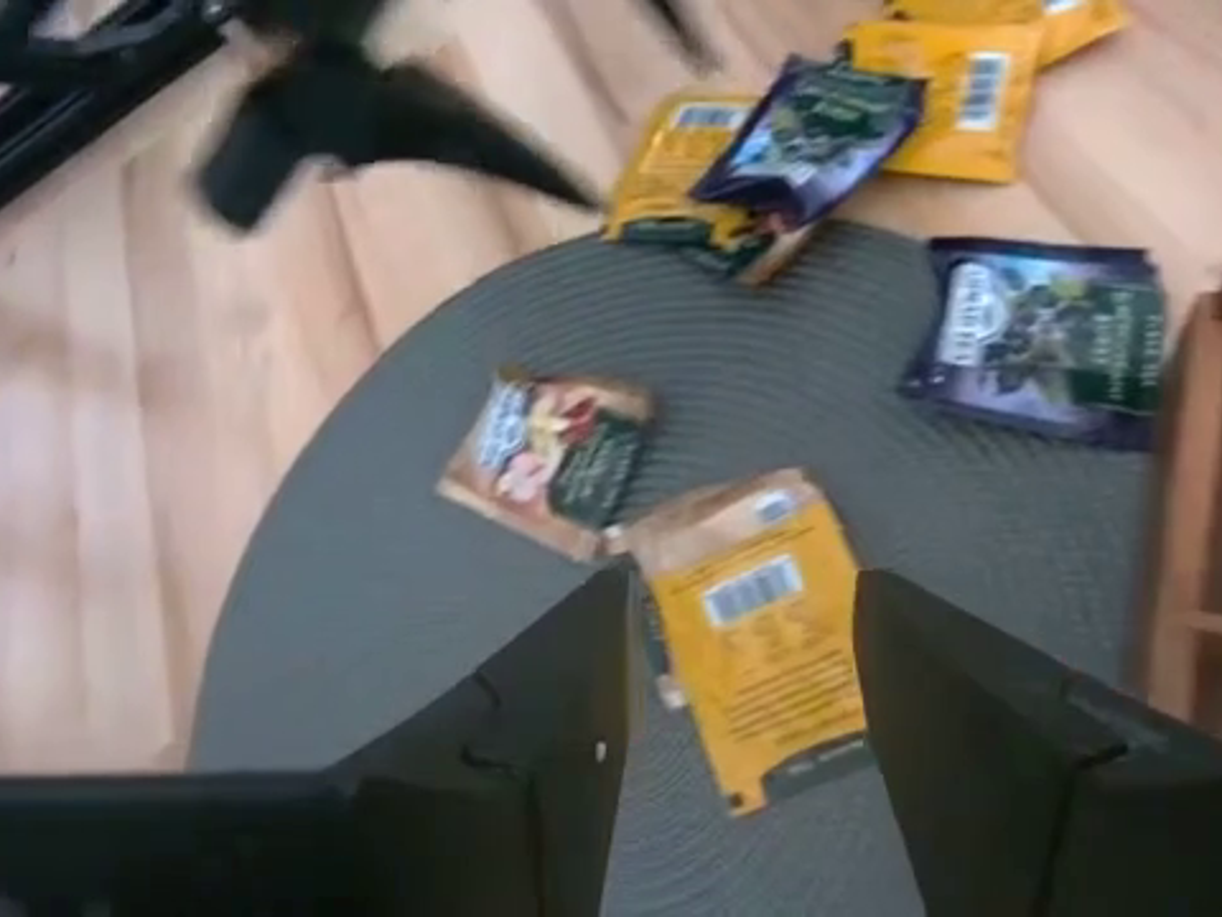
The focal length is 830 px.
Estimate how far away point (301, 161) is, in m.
0.221
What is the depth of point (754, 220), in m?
0.310
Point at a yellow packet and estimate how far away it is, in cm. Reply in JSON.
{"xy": [739, 548], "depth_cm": 26.1}
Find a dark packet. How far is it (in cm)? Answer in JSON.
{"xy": [1045, 347], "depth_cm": 24.8}
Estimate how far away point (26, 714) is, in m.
0.371
